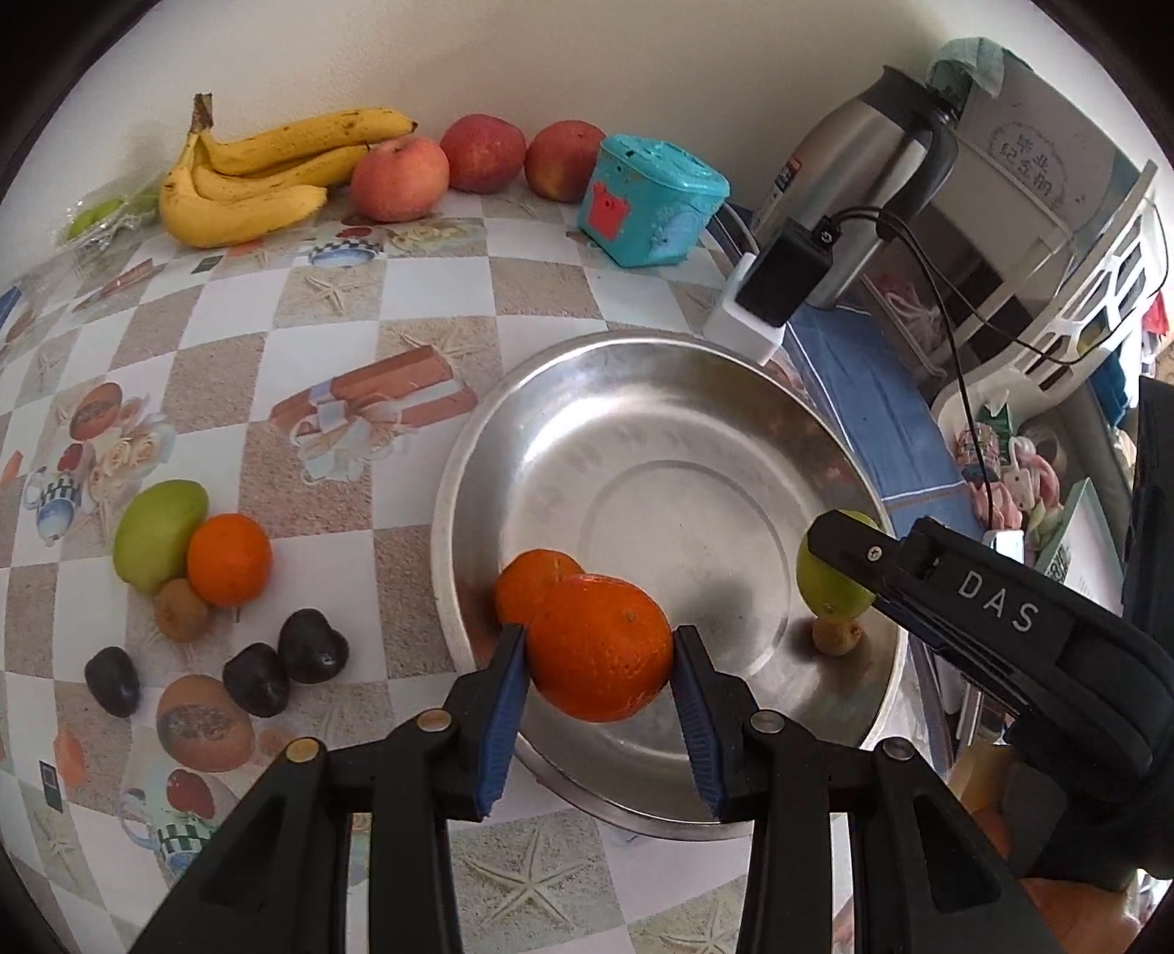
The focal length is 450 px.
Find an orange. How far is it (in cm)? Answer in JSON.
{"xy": [596, 637], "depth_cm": 10.0}
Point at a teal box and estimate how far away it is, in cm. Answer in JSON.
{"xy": [650, 200], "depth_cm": 23.9}
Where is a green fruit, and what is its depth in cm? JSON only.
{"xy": [829, 594], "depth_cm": 15.4}
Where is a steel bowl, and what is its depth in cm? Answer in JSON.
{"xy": [654, 459], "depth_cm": 22.6}
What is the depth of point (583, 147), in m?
0.273
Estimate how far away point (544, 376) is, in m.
0.190
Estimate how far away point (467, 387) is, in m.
0.210
